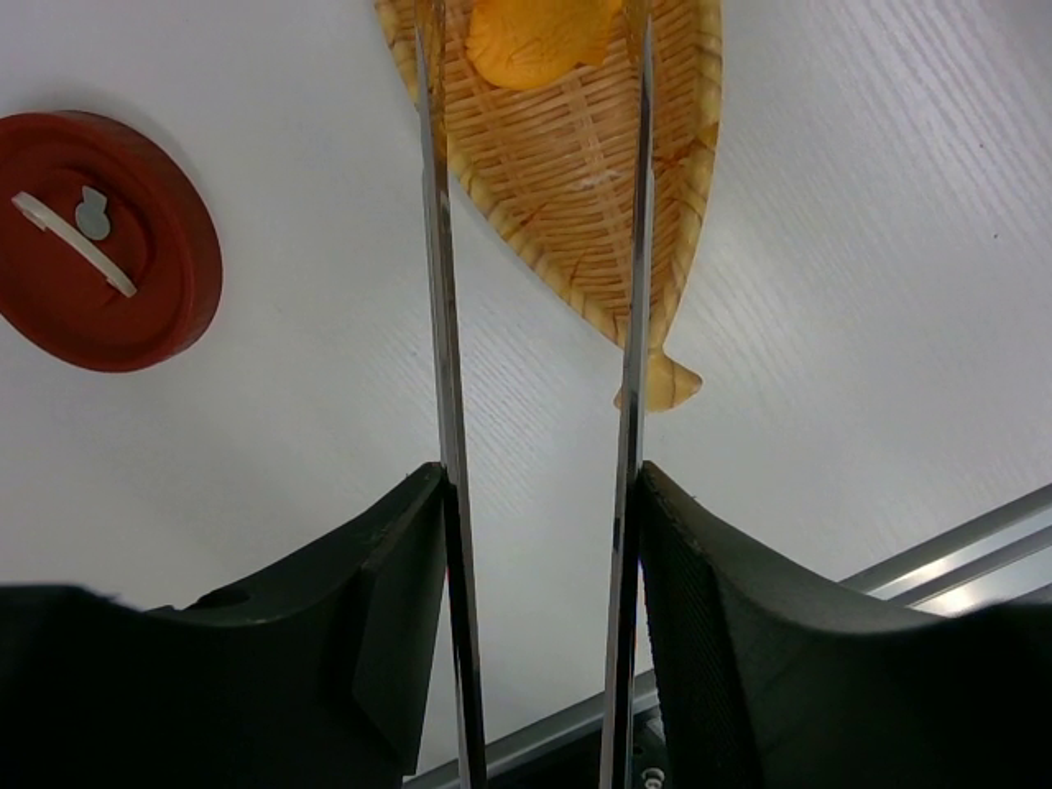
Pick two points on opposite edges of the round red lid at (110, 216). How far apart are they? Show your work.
True size: about 11.4 cm
Edges: (110, 120), (110, 370)
Apparent size = 370 - 120 = 250 px
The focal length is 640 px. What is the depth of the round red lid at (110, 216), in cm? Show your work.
Depth = focal length * true size / apparent size = 640 * 11.4 / 250 = 29.2 cm
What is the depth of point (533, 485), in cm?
31.6
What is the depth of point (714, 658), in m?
0.080
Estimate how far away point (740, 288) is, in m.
0.261
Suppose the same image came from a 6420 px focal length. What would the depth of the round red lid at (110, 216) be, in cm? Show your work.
Depth = focal length * true size / apparent size = 6420 * 11.4 / 250 = 292.8 cm
